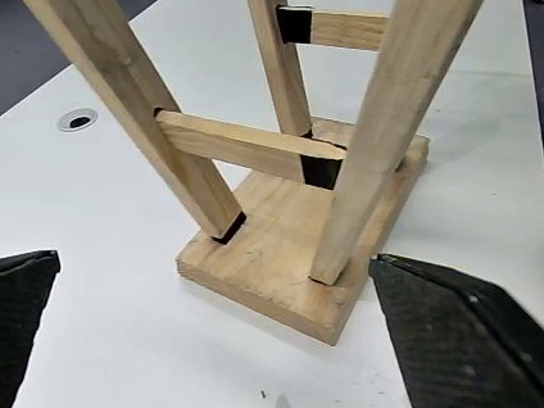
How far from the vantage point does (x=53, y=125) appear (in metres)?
0.477

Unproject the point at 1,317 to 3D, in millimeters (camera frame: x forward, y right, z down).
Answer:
(67, -52, 22)

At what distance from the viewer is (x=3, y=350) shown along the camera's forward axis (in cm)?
6.7

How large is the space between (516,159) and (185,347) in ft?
1.041

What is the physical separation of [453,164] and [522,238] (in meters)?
0.086

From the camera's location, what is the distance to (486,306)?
65mm

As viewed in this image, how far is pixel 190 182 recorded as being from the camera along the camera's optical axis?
0.236 m

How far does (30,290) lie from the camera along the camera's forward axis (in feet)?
0.252

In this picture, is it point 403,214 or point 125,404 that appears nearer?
point 125,404

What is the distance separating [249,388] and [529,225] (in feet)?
0.778

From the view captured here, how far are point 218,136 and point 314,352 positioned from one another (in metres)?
0.141

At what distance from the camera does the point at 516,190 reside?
0.337 m

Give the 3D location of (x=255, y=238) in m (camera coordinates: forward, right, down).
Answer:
(0.275, -0.012, 0.024)

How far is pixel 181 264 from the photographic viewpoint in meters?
0.267

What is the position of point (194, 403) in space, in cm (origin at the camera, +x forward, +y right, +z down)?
(21.6, -4.5, 11.8)

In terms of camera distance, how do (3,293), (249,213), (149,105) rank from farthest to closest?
(249,213)
(149,105)
(3,293)

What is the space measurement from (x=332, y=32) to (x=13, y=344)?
0.842 feet

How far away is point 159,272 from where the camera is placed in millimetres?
285

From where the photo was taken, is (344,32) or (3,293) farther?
(344,32)

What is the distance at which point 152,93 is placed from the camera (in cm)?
20.1

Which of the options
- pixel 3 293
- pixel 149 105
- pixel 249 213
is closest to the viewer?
pixel 3 293

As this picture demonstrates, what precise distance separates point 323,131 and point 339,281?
0.154m
